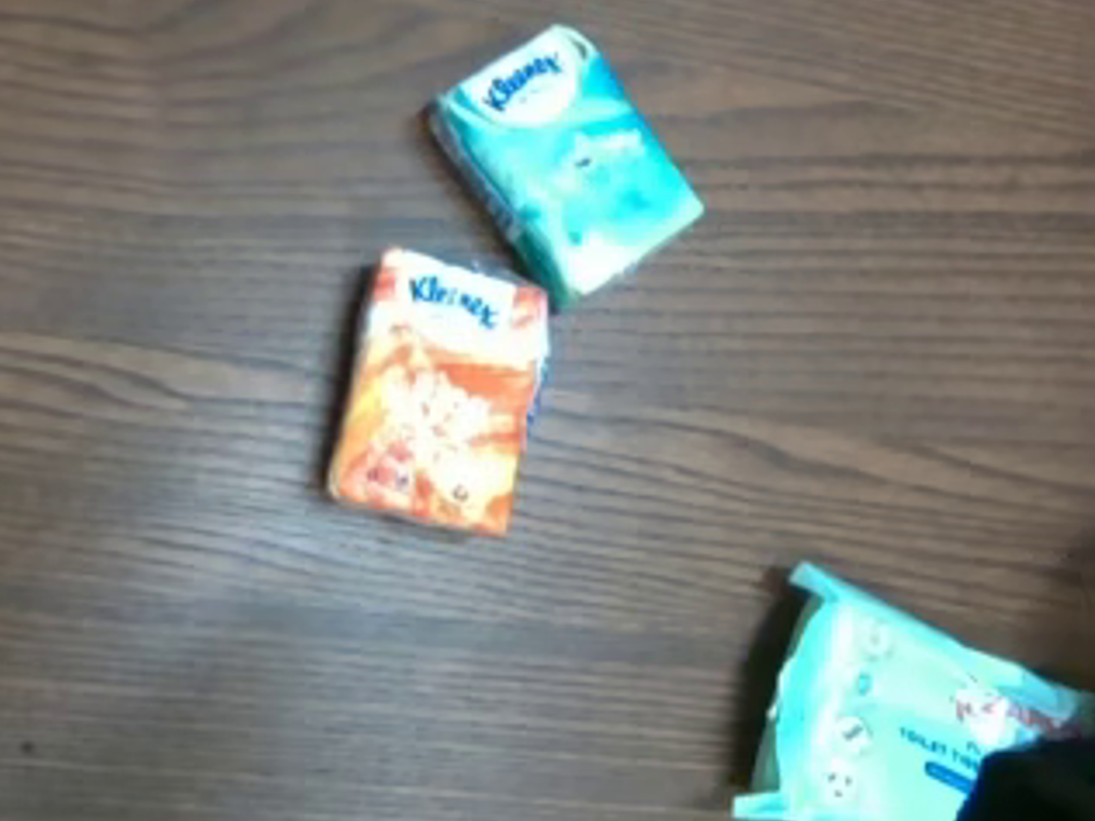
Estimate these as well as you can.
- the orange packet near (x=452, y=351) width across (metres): 0.05
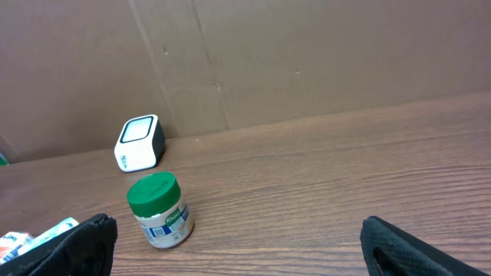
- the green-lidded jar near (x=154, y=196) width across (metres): 0.06
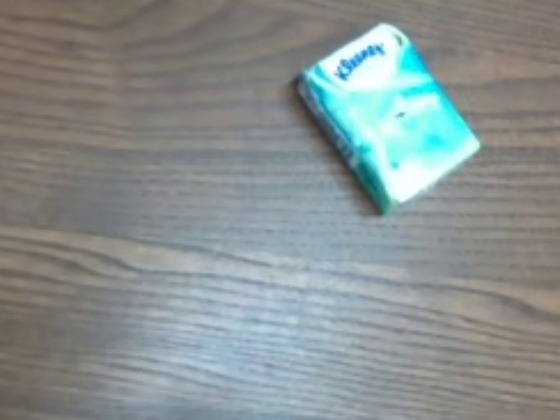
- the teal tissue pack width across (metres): 0.06
